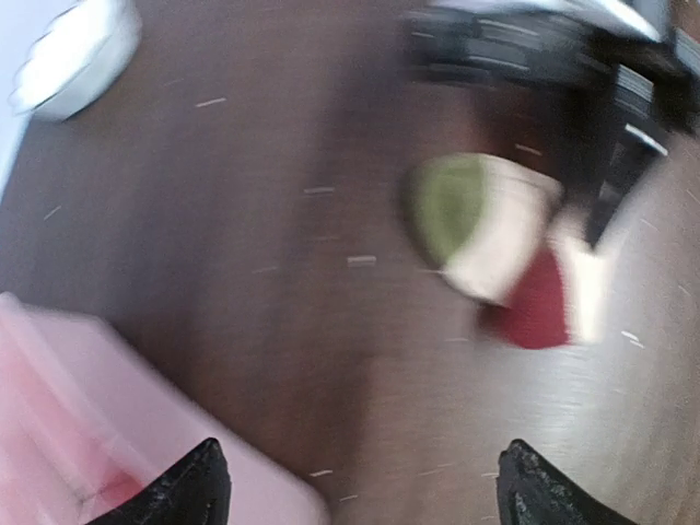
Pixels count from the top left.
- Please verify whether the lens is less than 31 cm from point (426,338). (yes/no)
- Yes
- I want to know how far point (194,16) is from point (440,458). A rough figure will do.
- 39 cm
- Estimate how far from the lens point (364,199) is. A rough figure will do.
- 20 cm
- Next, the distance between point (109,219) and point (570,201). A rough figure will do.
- 30 cm
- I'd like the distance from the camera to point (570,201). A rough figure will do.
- 16 cm
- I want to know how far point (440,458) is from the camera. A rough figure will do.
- 18 cm
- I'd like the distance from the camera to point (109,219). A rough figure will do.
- 23 cm
